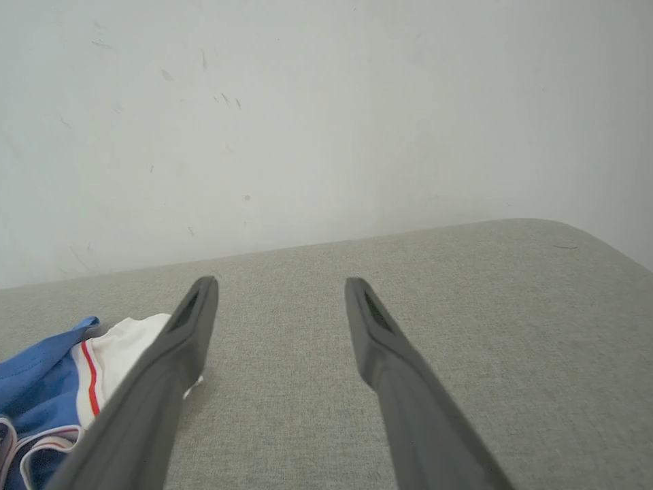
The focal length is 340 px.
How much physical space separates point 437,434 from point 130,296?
0.431 m

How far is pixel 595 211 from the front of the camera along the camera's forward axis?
2.070 feet

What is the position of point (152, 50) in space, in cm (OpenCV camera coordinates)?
(-26.1, -29.4, 47.3)

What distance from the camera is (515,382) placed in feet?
0.797

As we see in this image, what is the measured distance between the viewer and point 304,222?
620 millimetres

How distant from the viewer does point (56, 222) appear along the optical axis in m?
0.606

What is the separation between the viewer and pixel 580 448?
7.91 inches

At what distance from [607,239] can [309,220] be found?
21.18 inches

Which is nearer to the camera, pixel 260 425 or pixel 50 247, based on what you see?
pixel 260 425

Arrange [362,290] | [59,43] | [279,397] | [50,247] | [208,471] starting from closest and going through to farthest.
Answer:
[362,290] < [208,471] < [279,397] < [59,43] < [50,247]

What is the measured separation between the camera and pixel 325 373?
10.15 inches

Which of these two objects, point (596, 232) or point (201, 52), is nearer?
point (201, 52)

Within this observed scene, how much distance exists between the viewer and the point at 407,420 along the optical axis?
0.068 meters

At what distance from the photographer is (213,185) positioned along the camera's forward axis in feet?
1.901

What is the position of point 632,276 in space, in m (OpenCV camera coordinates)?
(0.294, 0.031, 0.352)

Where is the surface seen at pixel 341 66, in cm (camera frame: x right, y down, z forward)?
(2.1, -26.3, 49.9)

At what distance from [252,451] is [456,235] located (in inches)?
13.88

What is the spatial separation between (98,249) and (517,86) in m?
0.798

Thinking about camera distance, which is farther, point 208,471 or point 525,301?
point 525,301

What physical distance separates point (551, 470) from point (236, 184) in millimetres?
532

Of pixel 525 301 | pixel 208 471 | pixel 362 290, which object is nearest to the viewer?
pixel 362 290

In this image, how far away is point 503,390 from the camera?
9.34 inches

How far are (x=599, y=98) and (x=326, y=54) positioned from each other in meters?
0.416
